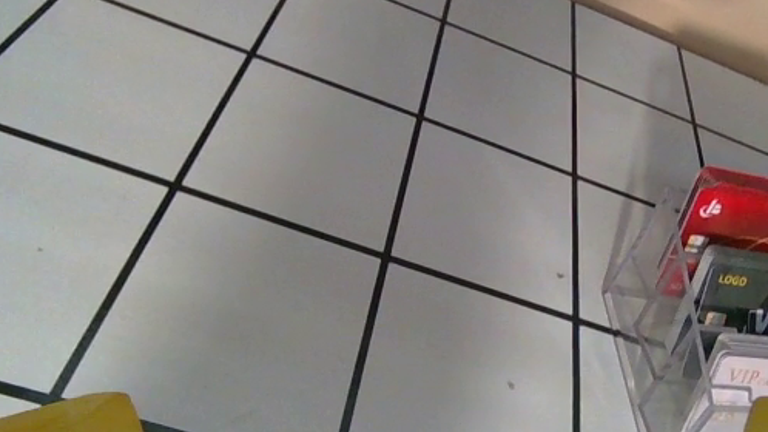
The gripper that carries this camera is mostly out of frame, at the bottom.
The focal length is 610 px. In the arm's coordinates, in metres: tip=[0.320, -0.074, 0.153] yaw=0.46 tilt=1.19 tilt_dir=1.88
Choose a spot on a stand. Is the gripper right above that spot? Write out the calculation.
Stand: at (654, 394)
Where the gripper would land: below the picture
Error right in the picture ≈ 0.154 m
Error up in the picture ≈ 0.078 m
Picture right, in the arm's axes = (cos(yaw), sin(yaw)) = (cos(0.46), sin(0.46)) = (0.896, 0.444)
Picture up, in the arm's axes = (-sin(yaw), cos(yaw)) = (-0.444, 0.896)
Move = error right × picture right + error up × picture up = 0.154 × (0.896, 0.444) + 0.078 × (-0.444, 0.896) = (0.103, 0.138) m
Target = tip + move = (0.320, -0.074) + (0.103, 0.138) = (0.423, 0.064) m
Distance to move = √(0.103² + 0.138²) = 0.172 m
Lined up (within 0.02 m)? 0.172 ≥ 0.02, so no
